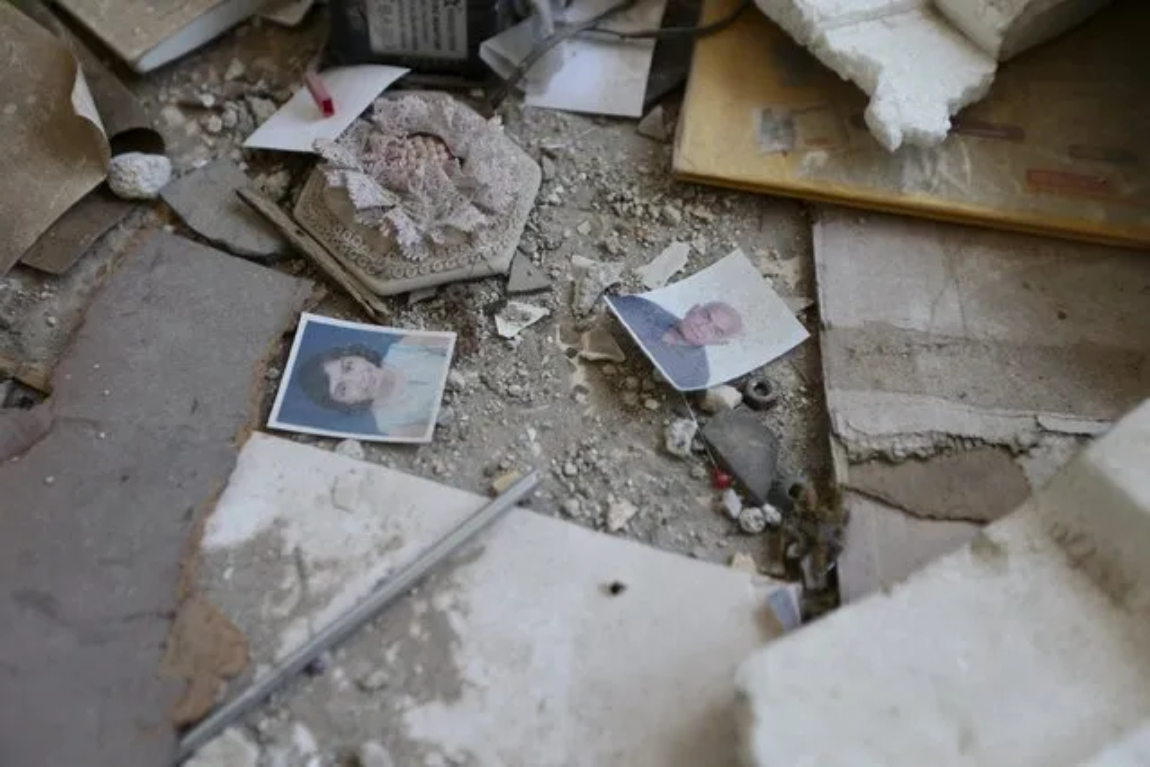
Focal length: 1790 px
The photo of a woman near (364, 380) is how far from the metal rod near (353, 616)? roughly 0.081 m
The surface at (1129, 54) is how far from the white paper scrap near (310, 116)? roughly 0.277 m
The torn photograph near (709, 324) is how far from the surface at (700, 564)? roughly 0.084 m
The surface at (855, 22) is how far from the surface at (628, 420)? roughly 0.153 m
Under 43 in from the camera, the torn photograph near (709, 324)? yes
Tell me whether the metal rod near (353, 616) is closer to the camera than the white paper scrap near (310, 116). yes
